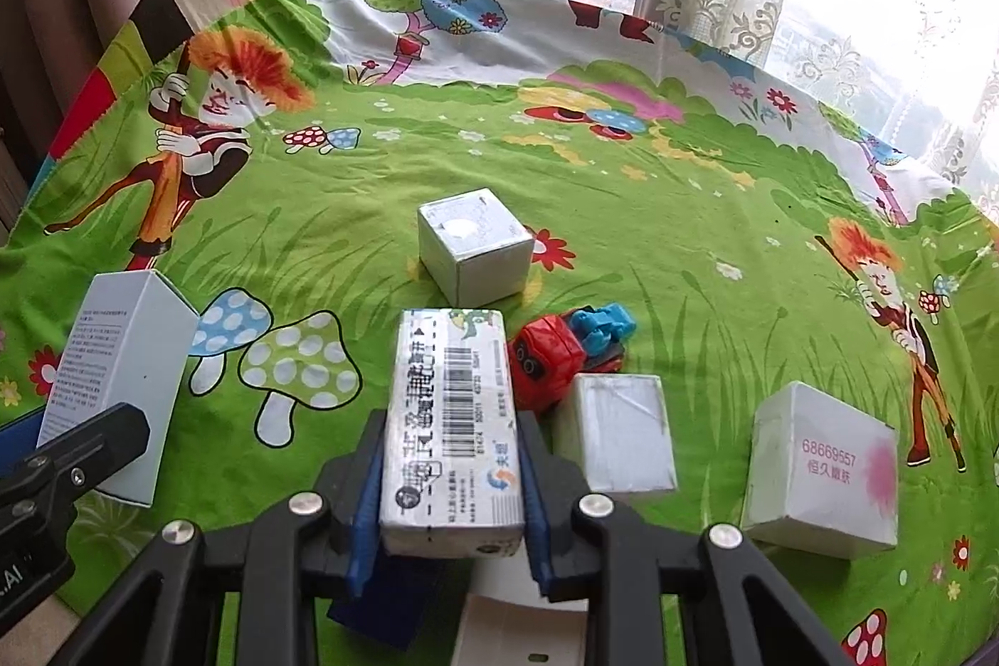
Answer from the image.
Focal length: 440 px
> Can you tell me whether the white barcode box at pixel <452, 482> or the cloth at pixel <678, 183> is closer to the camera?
the white barcode box
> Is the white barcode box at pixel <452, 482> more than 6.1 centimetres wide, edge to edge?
no
